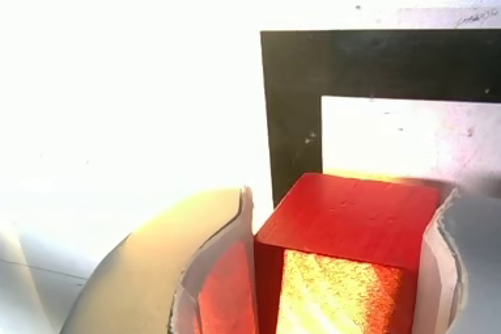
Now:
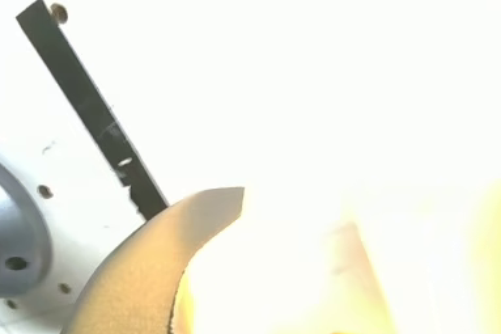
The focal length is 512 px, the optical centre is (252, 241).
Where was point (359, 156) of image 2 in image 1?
[122, 233]
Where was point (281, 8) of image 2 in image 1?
[71, 73]
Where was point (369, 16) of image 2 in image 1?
[149, 124]
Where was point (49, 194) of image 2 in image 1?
out of view
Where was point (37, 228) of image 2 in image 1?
out of view
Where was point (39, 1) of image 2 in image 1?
out of view
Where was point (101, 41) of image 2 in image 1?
out of view
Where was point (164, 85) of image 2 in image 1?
out of view
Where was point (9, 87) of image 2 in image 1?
out of view
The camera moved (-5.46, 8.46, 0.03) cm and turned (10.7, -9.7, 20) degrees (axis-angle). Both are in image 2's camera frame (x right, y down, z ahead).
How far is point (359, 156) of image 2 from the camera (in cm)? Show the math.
In image 1: (122, 233)
Lens distortion: small
Without the rotation = (122, 233) rotated by (-10.7, 9.7, -20) degrees = (230, 357)
Disparity in y = 357 - 156 = 201 px
Pixels from centre = 357 - 241 = 116 px
Depth = (focal length · move down - pixels from centre · move ahead) / disparity = (512 · 8.46 - 116 · 0.03) / 201 = (4331.52 - 3.48) / 201 = 4328.04 / 201 = 21.5 cm
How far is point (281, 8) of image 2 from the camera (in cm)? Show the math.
In image 1: (71, 73)
Lens distortion: small
Without the rotation = (71, 73) rotated by (-10.7, 9.7, -20) degrees = (140, 229)
Disparity in y = 229 - 8 = 221 px
Pixels from centre = 229 - 241 = -12 px
Depth = (focal length · move down - pixels from centre · move ahead) / disparity = (512 · 8.46 - (-12) · 0.03) / 221 = (4331.52 - (-0.36)) / 221 = 4331.88 / 221 = 19.6 cm
